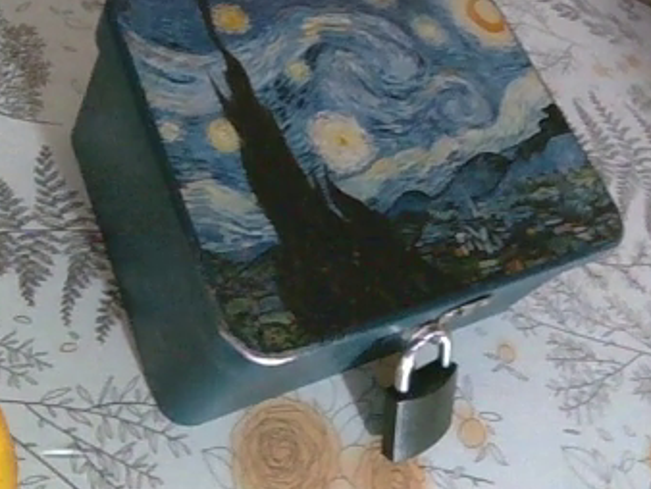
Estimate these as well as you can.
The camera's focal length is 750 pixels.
the blue starry-night tin at column 347, row 160 or pixel column 54, row 149 in front - the blue starry-night tin at column 347, row 160
sensor-to-small dark padlock at column 422, row 407 distance - 270 mm
viewer distance to pixel column 220, row 249 - 207 mm
pixel column 542, row 391 distance from viewpoint - 331 mm
far object pixel column 376, row 151 vs pixel column 599, row 12 - pixel column 599, row 12
pixel column 617, row 387 z-depth - 351 mm
true distance the small dark padlock at column 422, row 407 to the blue starry-night tin at column 347, row 160 - 93 mm
pixel column 549, row 468 distance from viewpoint - 314 mm
